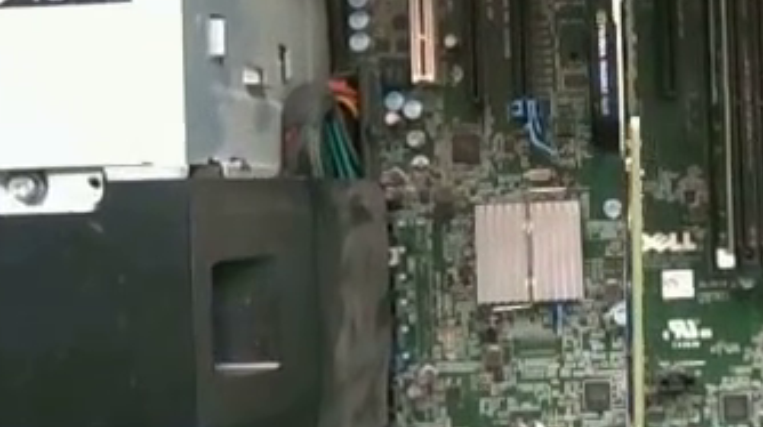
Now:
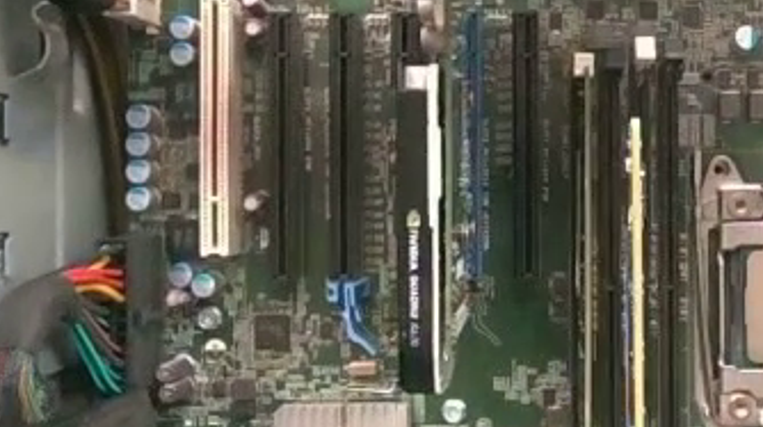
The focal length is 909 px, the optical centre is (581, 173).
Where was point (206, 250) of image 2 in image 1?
[417, 77]
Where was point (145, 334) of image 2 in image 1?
[371, 144]
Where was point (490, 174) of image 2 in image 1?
[636, 17]
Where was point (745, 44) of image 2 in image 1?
out of view
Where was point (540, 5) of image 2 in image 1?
out of view
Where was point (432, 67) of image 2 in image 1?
out of view
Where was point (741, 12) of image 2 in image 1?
out of view
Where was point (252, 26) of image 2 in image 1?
out of view
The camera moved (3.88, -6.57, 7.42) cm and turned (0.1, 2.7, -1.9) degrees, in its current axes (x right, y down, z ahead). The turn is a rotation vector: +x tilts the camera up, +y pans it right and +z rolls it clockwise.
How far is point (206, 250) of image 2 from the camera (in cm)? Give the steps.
Same point in image 1: (417, 77)
Lens distortion: small
Without the rotation = (417, 77) rotated by (-0.1, -2.7, 1.9) degrees = (376, 72)
Parallax in y = 72 - 250 = -178 px
Pixels from centre = 72 - 173 = -101 px
Depth = (focal length * move down - pixels from centre * move ahead) / parallax = (909 * (-6.57) - (-101) * 7.42) / (-178) = (-5972.13 - (-749.42)) / (-178) = -5222.71 / (-178) = 29.3 cm
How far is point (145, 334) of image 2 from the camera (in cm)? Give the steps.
Same point in image 1: (371, 144)
Lens distortion: small
Without the rotation = (371, 144) rotated by (-0.1, -2.7, 1.9) degrees = (326, 138)
Parallax in y = 138 - 334 = -196 px
Pixels from centre = 138 - 173 = -35 px
Depth = (focal length * move down - pixels from centre * move ahead) / parallax = (909 * (-6.57) - (-35) * 7.42) / (-196) = (-5972.13 - (-259.7)) / (-196) = -5712.43 / (-196) = 29.1 cm
